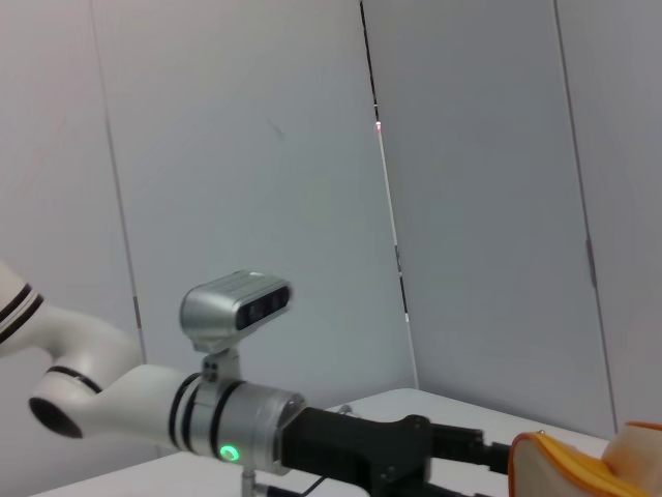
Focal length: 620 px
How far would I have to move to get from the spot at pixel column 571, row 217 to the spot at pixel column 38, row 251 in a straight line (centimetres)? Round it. Approximately 63 centimetres.
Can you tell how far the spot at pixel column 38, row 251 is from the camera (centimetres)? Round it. I'd estimate 78 centimetres.
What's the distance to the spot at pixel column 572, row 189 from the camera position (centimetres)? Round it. The camera is 66 centimetres from the spot at pixel column 572, row 189.
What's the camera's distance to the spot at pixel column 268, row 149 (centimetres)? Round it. I'd estimate 92 centimetres.
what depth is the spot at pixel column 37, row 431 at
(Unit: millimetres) 771 millimetres from the camera.
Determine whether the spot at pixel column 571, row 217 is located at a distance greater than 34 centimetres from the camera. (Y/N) Y
